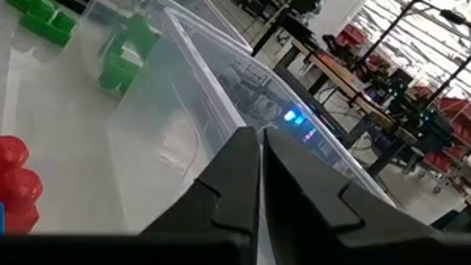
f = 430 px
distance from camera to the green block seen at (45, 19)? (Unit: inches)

22.4 in

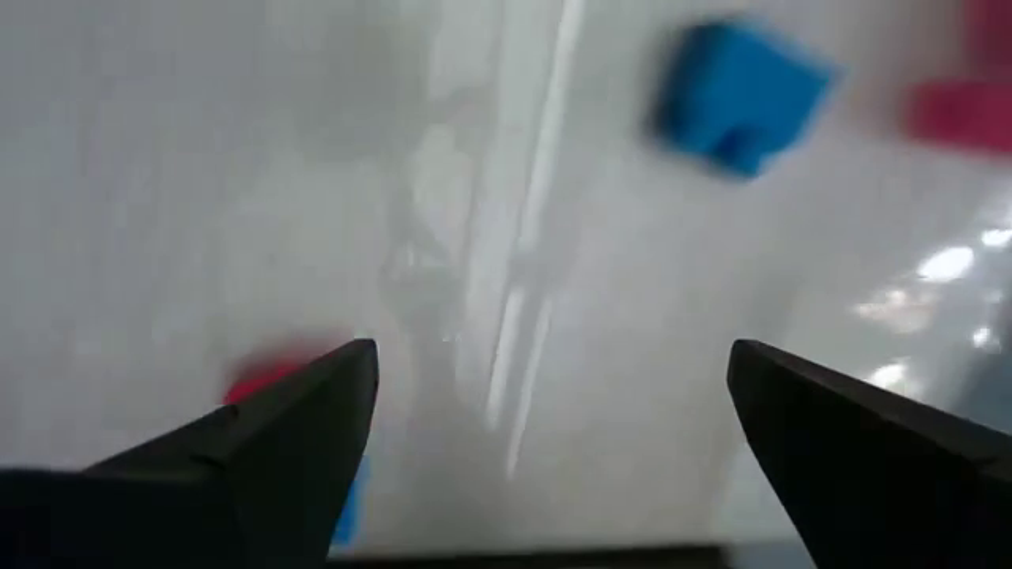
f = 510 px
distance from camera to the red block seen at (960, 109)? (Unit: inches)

10.2 in

